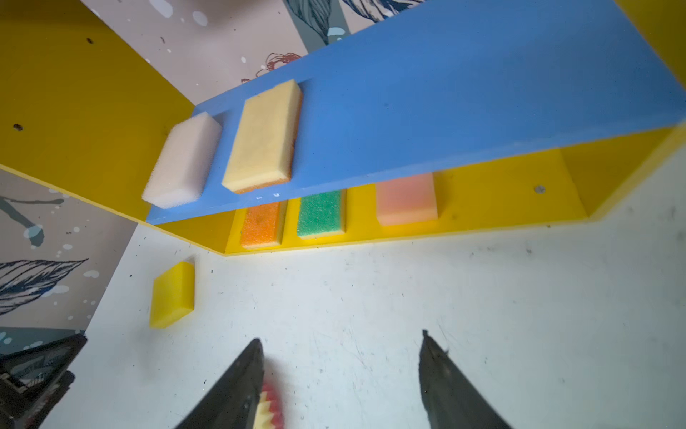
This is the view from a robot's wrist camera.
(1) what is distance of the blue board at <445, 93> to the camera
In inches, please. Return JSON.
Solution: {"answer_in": 7.7}
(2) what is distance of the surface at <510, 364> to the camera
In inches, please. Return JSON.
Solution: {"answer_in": 8.8}
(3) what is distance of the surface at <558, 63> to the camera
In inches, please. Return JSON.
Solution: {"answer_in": 6.6}
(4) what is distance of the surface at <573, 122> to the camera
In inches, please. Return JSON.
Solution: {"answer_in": 5.9}
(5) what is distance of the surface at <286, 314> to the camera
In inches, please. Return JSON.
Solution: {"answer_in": 13.3}
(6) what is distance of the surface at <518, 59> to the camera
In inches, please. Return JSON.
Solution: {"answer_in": 7.2}
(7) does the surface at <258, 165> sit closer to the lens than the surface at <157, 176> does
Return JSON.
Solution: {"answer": true}
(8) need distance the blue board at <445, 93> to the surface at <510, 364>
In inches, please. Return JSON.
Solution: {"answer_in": 9.3}
